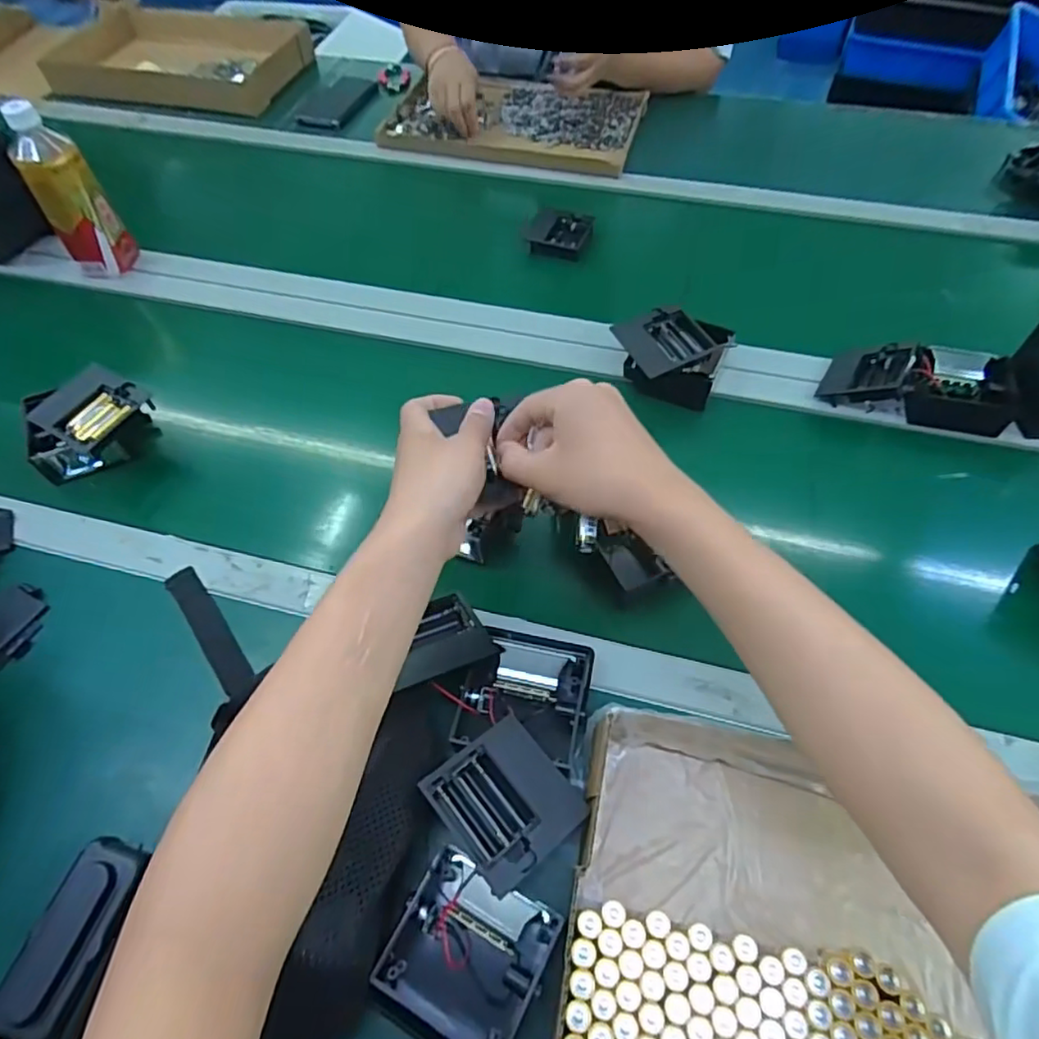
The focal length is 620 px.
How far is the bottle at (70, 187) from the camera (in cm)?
71.8
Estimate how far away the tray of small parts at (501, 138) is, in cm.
100.2
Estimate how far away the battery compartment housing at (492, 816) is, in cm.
38.9
